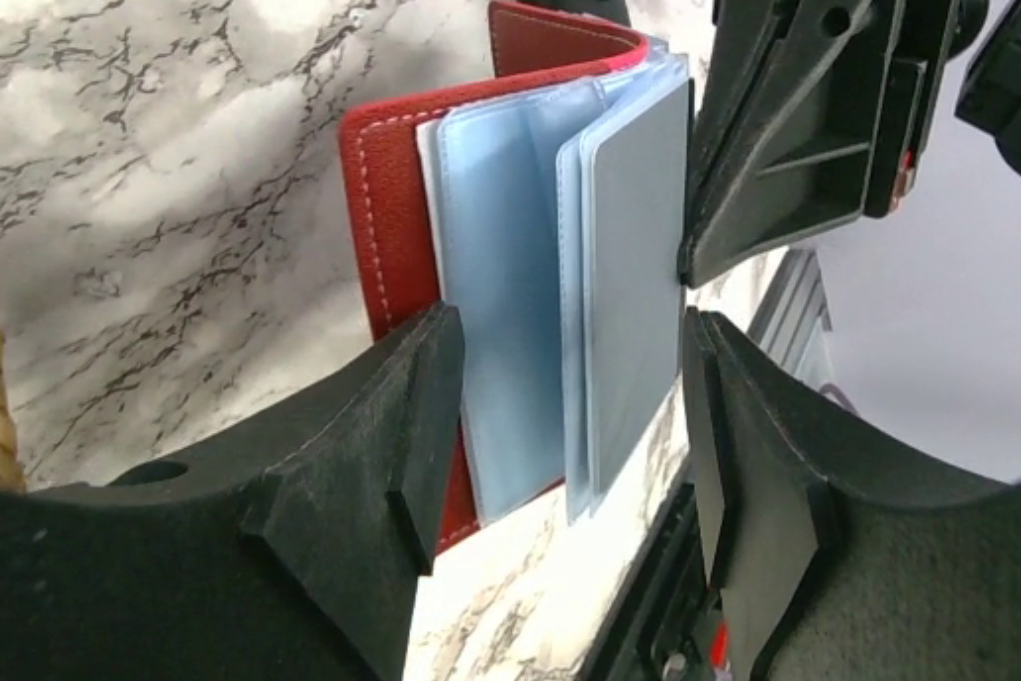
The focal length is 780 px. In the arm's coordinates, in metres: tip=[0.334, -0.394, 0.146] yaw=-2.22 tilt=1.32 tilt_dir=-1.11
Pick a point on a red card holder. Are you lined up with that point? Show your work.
Red card holder: pixel (541, 46)
Where the gripper would land if lowered straight down: (526, 329)
Error right in the picture: about 0.041 m
Error up in the picture: about 0.080 m
Picture right, in the arm's axes = (cos(yaw), sin(yaw)) = (cos(-2.22), sin(-2.22)) = (-0.605, -0.797)
Picture up, in the arm's axes = (-sin(yaw), cos(yaw)) = (0.797, -0.605)
Move = error right * picture right + error up * picture up = 0.041 * (-0.605, -0.797) + 0.080 * (0.797, -0.605) = (0.039, -0.081) m
Goal = tip + move = (0.334, -0.394) + (0.039, -0.081) = (0.373, -0.475) m
Length of the move = sqrt(0.039^2 + (-0.081)^2) = 0.090 m
Lined up (within 0.02 m)? 0.090 >= 0.02, so no
